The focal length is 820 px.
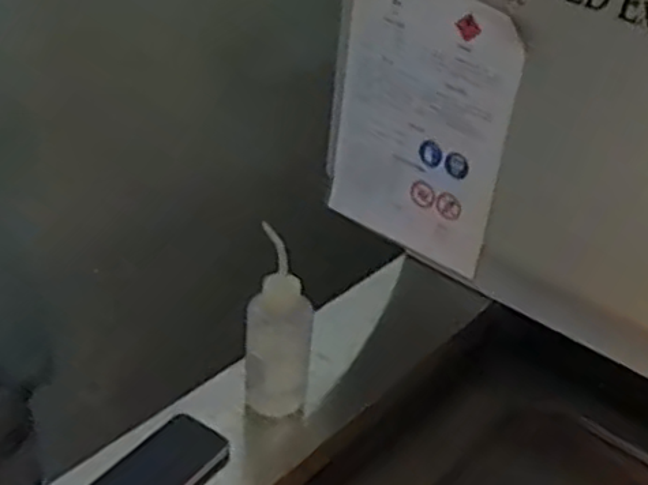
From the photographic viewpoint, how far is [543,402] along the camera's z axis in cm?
101.5

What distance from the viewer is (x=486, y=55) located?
761 millimetres

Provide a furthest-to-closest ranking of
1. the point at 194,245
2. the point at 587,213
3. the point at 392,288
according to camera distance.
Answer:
the point at 392,288
the point at 194,245
the point at 587,213

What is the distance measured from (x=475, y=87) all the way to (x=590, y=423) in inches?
18.57

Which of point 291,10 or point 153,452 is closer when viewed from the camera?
point 153,452

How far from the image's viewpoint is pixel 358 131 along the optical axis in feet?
2.920

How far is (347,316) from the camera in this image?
1.105 meters

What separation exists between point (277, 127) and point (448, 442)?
448 millimetres

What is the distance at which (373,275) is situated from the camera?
3.636ft

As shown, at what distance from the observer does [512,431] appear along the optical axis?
101.1cm

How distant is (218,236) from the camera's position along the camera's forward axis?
105.9 centimetres

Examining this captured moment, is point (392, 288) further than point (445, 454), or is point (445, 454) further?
point (392, 288)

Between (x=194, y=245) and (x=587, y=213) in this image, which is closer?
(x=587, y=213)

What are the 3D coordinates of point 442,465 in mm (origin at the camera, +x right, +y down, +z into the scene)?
(145, 273, 998)

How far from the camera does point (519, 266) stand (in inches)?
31.90

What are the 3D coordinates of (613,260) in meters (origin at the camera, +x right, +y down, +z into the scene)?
(0.267, 0.017, 0.747)

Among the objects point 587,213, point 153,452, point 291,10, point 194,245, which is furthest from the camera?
point 194,245

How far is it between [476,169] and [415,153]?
69 millimetres

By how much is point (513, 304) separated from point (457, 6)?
0.986ft

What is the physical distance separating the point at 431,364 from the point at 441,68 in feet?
1.297

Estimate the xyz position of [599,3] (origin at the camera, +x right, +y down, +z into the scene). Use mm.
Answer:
(228, -198, 669)

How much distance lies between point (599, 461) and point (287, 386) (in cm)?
40.7

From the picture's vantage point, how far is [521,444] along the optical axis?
3.301 ft
